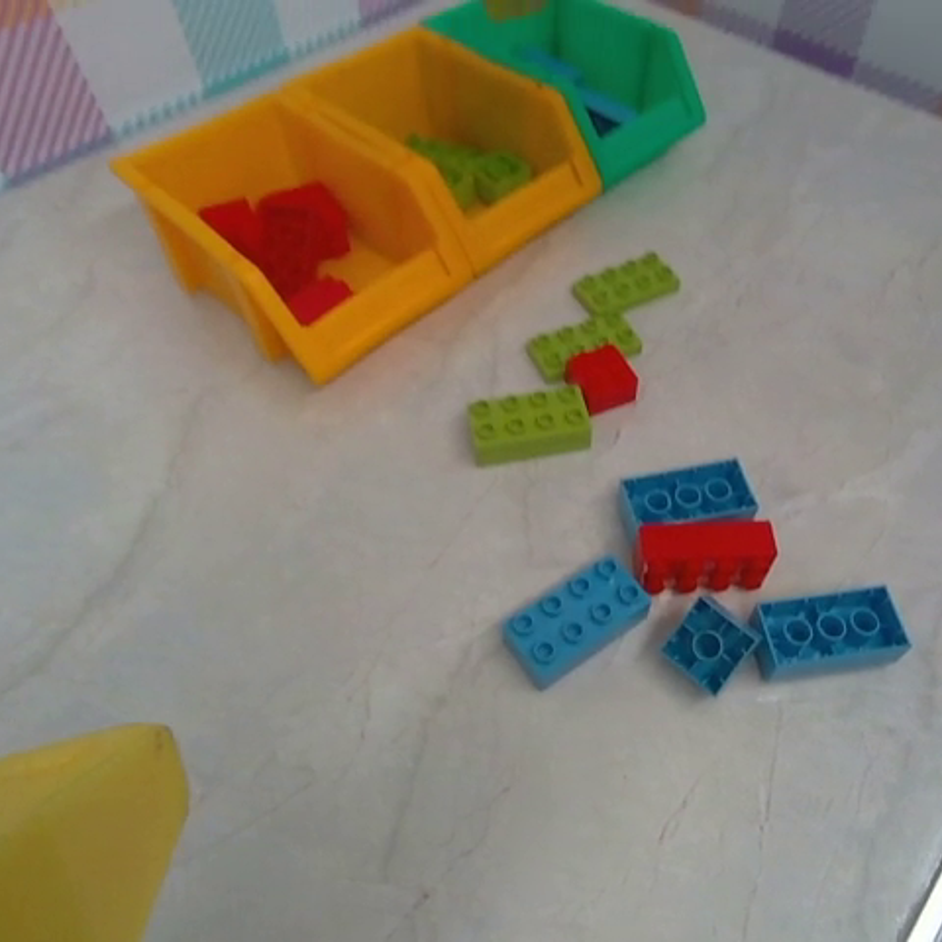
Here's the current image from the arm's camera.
### After a quarter turn counterclockwise, is the studs-up blue brick located at (558,632) above or below the red lego located at (719,554)?
below

### If image x increased to the left instead, would the x of the lime green brick located at (540,422) minus the x of the red lego located at (719,554) be negative or positive?
positive

